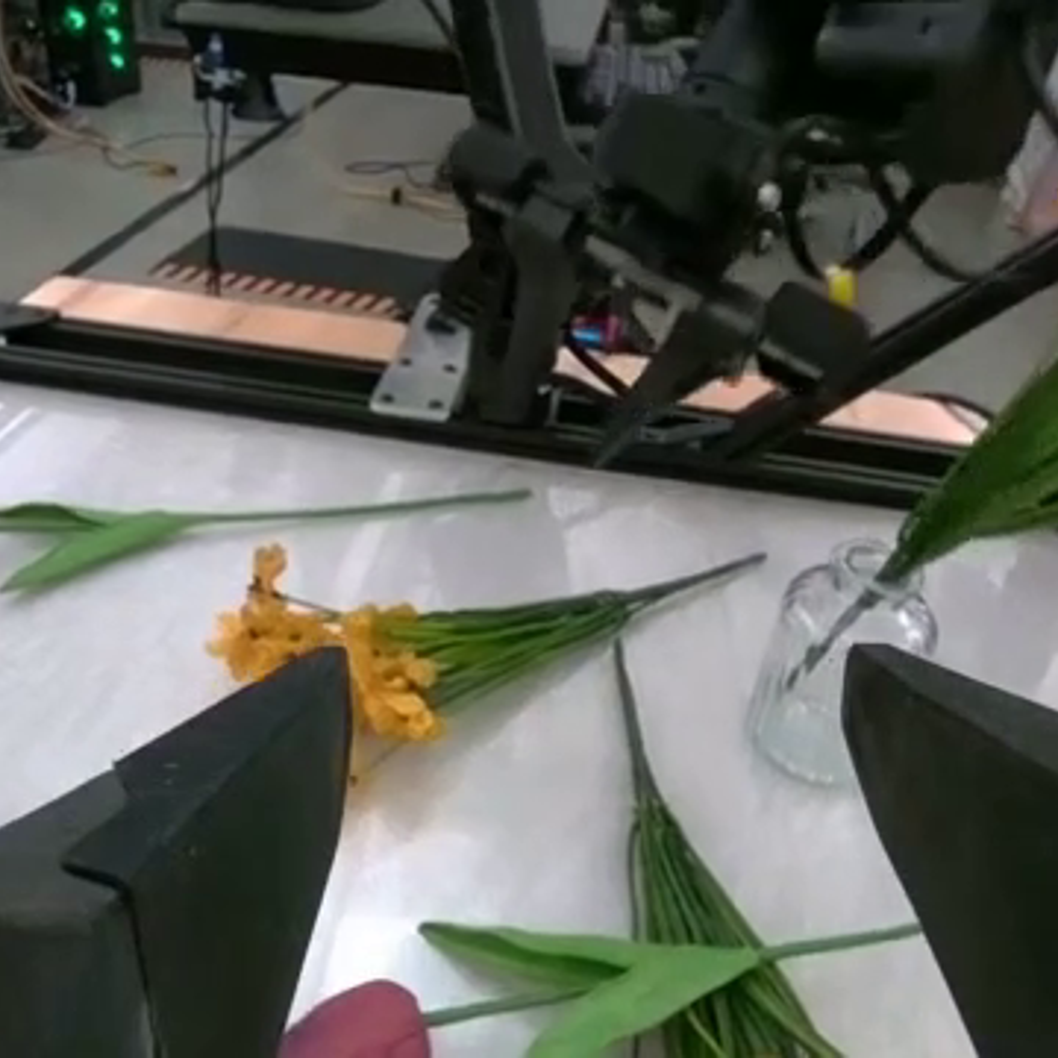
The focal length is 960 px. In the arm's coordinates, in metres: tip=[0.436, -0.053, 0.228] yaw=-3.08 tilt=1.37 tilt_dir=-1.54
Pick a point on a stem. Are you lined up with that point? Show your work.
Stem: at (451, 1015)
Spot straight below the gripper: below the picture
Gap right in the picture ~ -0.004 m
Gap up in the picture ~ 0.094 m
Picture right, in the arm's axes = (cos(yaw), sin(yaw)) = (cos(-3.08), sin(-3.08)) = (-0.998, -0.062)
Picture up, in the arm's axes = (-sin(yaw), cos(yaw)) = (0.062, -0.998)
Move = gap right * picture right + gap up * picture up = -0.004 * (-0.998, -0.062) + 0.094 * (0.062, -0.998) = (0.010, -0.094) m
Goal = tip + move = (0.436, -0.053) + (0.010, -0.094) = (0.446, -0.147) m
Distance to move = sqrt(0.010**2 + (-0.094)**2) = 0.095 m
Lined up (within 0.02 m)? 0.095 >= 0.02, so no
